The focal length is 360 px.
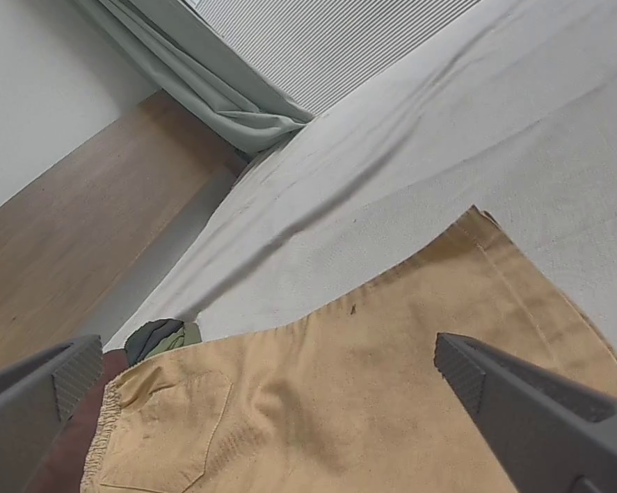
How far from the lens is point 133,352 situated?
1.758 feet

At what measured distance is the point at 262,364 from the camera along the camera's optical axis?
0.32 meters

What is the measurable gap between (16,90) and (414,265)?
51.12 inches

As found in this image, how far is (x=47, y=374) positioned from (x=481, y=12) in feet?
2.96

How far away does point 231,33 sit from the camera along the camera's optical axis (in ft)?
3.53

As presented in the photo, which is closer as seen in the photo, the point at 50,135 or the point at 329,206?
the point at 329,206

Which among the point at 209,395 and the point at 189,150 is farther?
the point at 189,150

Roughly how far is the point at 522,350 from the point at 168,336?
48.5 centimetres

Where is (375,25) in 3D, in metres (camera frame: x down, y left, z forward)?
(-0.634, -0.213, 0.923)

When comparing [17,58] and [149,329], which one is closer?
[149,329]

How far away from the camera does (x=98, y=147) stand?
40.51 inches

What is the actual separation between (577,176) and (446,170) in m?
0.15

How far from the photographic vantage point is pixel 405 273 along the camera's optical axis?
30.0 centimetres

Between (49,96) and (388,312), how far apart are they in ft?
4.17

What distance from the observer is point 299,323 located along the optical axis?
1.160 feet

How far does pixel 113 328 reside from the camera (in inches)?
37.33

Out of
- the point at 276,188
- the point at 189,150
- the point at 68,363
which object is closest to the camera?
the point at 68,363

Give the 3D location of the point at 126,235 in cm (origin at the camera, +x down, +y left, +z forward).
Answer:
(-1.7, 55.2, 102.6)

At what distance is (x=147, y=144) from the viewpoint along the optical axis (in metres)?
1.14

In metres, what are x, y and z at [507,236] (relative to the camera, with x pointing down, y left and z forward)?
(-0.002, -0.141, 0.244)

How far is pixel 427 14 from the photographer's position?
85.8 cm

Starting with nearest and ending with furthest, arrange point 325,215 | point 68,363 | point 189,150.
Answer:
point 68,363, point 325,215, point 189,150

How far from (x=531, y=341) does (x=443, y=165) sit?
251mm
